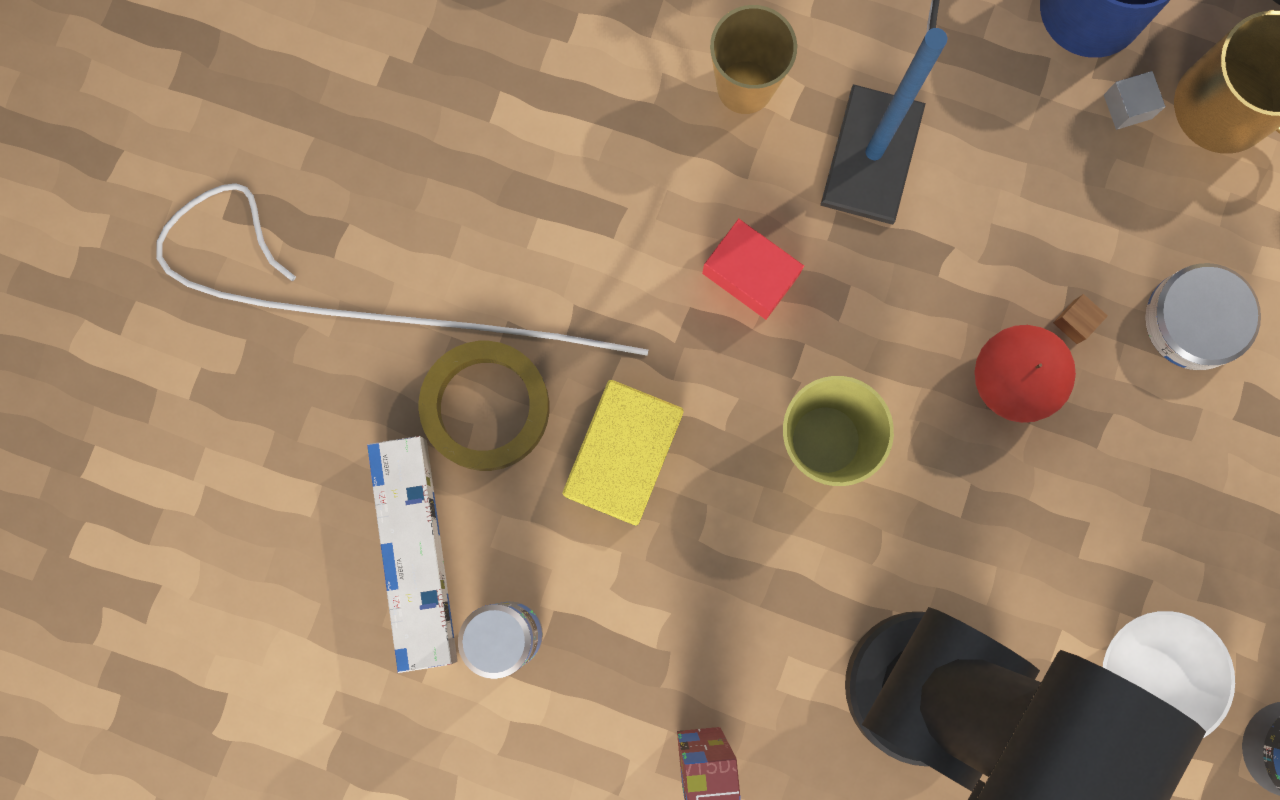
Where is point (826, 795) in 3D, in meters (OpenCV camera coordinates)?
(0.150, 0.318, 1.143)

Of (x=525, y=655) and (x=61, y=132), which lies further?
(x=61, y=132)

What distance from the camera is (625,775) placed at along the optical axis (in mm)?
1145

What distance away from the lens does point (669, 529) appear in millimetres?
1169

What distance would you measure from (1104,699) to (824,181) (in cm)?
55.6

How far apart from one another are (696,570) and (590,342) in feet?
0.683

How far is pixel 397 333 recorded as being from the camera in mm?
1190

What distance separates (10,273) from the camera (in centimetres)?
119.7

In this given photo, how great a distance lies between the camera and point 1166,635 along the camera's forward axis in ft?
3.774

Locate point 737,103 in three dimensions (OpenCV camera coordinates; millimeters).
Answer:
(81, -246, 1179)

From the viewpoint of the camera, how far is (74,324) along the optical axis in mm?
1191

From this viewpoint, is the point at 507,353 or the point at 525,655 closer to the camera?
the point at 525,655

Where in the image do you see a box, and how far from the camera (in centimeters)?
(412,554), 112.9 centimeters

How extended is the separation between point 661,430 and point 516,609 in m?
0.198

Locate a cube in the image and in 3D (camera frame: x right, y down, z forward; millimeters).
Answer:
[1134, 100], at (411, -249, 1180)

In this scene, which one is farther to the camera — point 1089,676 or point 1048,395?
point 1048,395

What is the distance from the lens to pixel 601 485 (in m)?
1.148

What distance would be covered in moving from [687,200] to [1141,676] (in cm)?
54.0

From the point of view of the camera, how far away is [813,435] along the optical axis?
1.174 m
